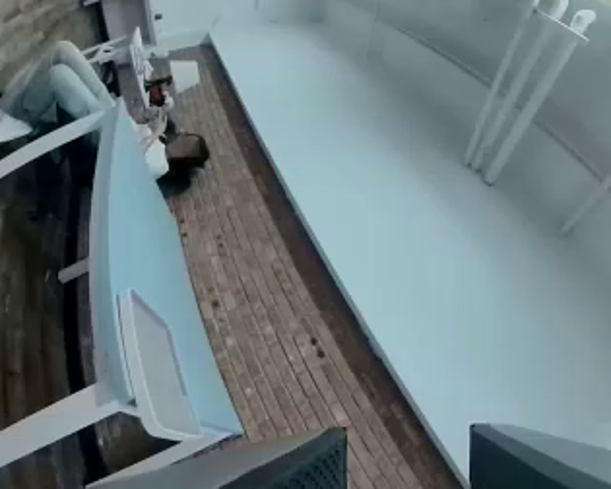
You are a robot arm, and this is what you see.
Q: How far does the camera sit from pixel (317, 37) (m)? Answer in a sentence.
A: Pixel (317, 37) lies at roughly 3.8 meters from the camera.
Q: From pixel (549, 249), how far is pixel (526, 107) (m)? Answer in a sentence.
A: Pixel (526, 107) lies at a distance from pixel (549, 249) of about 1.0 meters.
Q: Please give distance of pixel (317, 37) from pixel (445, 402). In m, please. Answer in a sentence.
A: Going straight from pixel (317, 37) to pixel (445, 402) covers 4.5 meters.
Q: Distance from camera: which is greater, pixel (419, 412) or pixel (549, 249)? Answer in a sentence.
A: Ranking pixel (419, 412) and pixel (549, 249) by depth, the farther comes out as pixel (549, 249).
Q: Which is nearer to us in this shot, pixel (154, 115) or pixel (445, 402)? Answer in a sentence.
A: Comparing how far pixel (154, 115) and pixel (445, 402) are from the camera, the nearer is pixel (445, 402).
